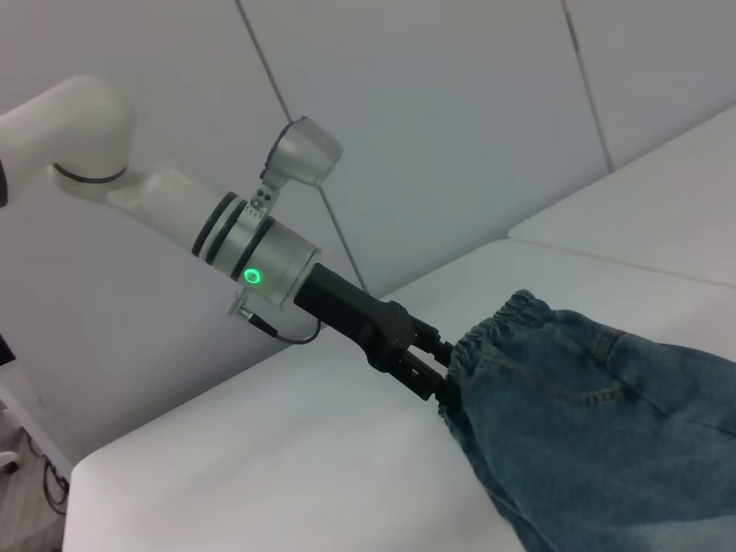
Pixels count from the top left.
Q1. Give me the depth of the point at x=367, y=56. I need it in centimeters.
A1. ~82.2 cm

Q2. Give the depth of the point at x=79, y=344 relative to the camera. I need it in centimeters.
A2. ~80.0 cm

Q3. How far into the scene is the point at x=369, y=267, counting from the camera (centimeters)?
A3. ~89.3 cm

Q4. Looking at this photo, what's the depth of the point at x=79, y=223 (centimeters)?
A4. ~76.6 cm

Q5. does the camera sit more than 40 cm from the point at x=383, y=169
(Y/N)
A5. Y

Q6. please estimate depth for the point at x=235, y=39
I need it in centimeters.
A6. ~76.8 cm

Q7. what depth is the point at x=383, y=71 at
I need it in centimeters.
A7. ~83.4 cm

